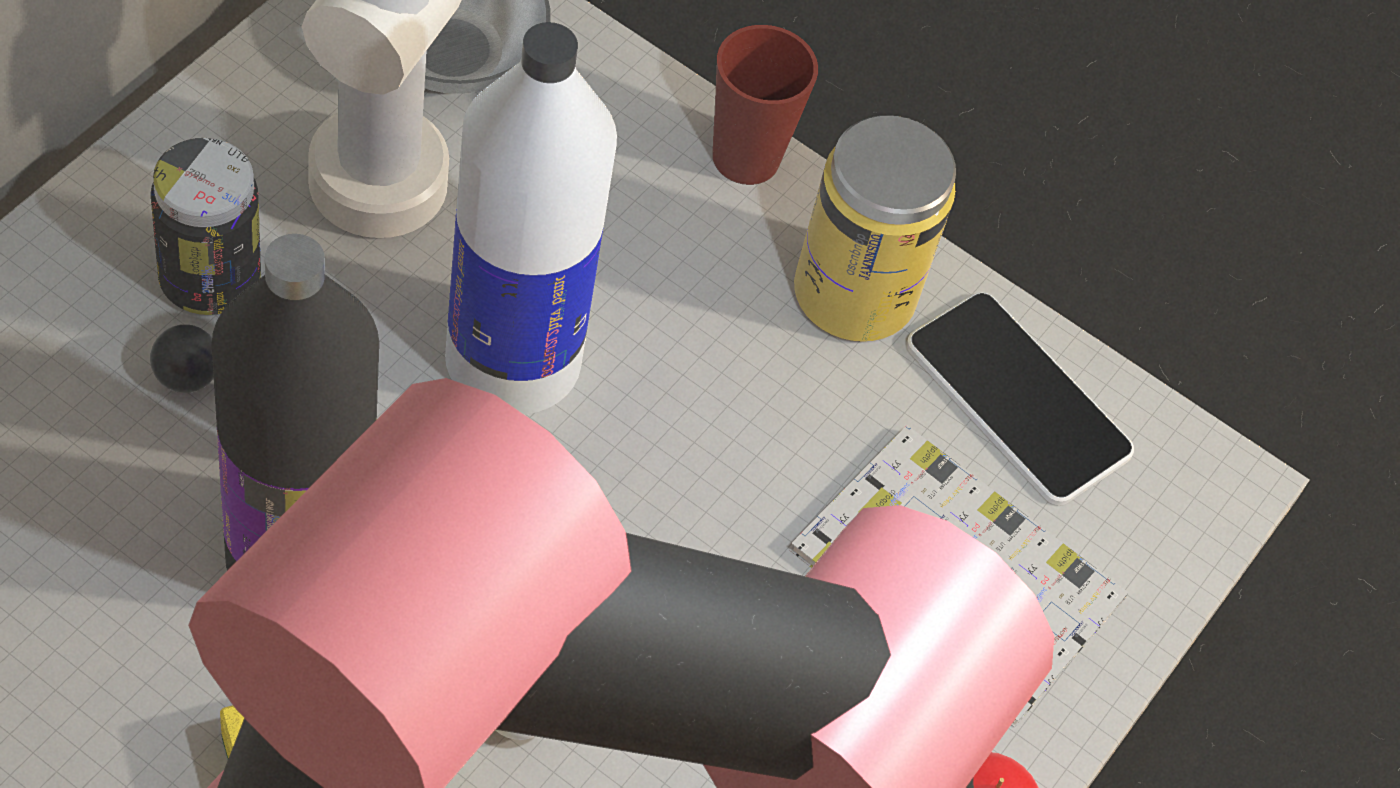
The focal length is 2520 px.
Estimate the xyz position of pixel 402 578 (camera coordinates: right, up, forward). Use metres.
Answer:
(-0.101, -0.063, 0.860)

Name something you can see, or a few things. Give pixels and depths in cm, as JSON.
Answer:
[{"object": "jar", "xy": [205, 224], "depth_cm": 153.2}, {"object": "ball", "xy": [183, 358], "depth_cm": 155.0}]

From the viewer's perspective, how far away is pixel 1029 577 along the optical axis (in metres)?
1.577

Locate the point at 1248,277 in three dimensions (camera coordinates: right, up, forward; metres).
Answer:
(0.579, 0.123, 2.660)

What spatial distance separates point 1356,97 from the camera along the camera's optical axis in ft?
9.241

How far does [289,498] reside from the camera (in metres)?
1.387

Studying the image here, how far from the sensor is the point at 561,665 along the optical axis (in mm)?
914

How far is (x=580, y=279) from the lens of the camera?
1.504 metres

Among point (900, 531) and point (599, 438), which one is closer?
point (900, 531)

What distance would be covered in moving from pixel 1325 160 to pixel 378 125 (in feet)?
4.825

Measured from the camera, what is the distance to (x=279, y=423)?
132.2 centimetres

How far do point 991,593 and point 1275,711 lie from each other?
1.413 meters

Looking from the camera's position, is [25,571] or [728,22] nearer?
[25,571]

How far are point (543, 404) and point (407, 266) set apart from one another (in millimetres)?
140

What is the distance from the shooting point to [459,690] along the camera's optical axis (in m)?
0.865

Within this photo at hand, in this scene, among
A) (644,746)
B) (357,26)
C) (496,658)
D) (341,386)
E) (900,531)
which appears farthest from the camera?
(357,26)

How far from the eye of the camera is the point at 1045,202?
8.791 feet

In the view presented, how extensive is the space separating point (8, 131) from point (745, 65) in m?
0.486
